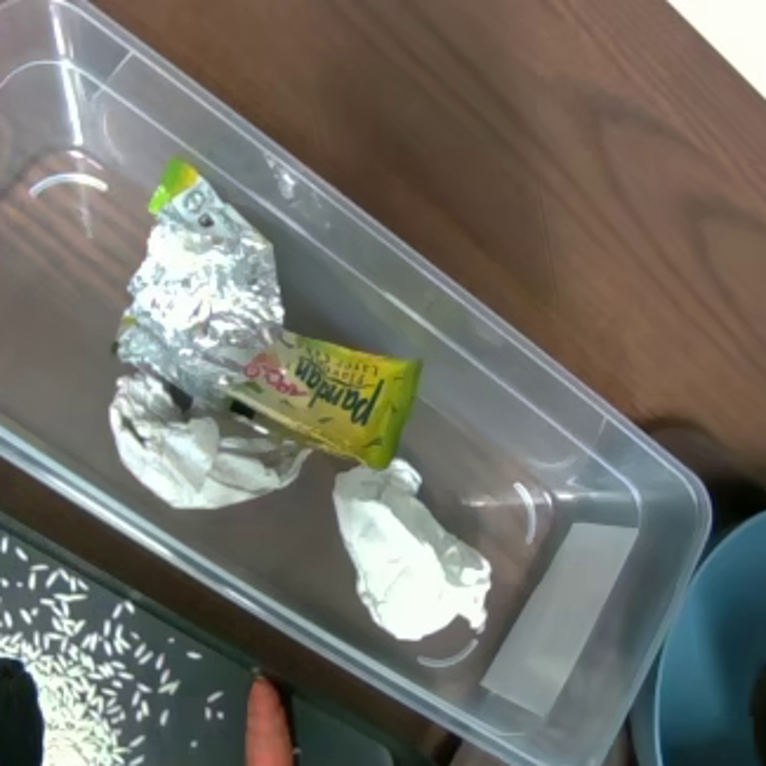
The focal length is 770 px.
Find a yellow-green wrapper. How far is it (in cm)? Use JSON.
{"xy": [335, 392], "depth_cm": 32.2}
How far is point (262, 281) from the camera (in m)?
0.31
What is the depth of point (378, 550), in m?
0.33
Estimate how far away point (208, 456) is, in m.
0.30
